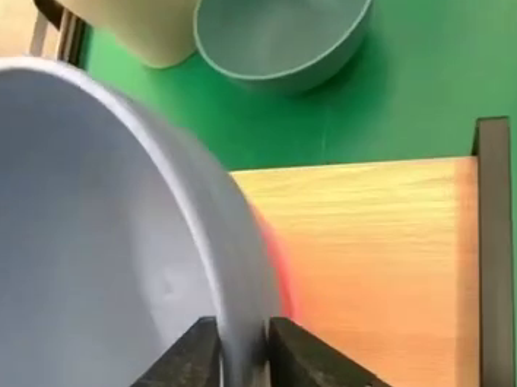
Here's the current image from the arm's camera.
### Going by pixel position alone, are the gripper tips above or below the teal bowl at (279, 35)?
Below.

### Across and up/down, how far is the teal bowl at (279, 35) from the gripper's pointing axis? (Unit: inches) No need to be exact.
Right: 2 in / up: 4 in.

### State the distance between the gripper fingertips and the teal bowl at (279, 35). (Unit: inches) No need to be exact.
About 16 in.

